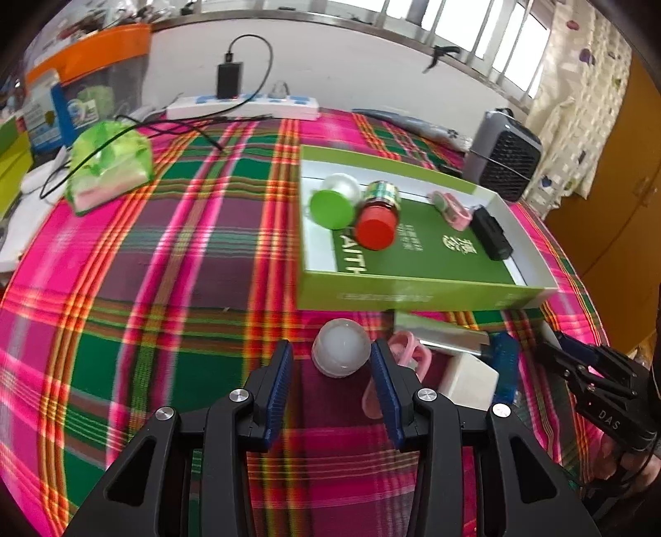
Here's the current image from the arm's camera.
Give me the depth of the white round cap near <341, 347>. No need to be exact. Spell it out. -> one hundred eighteen millimetres
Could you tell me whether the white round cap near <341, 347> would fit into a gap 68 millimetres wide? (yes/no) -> yes
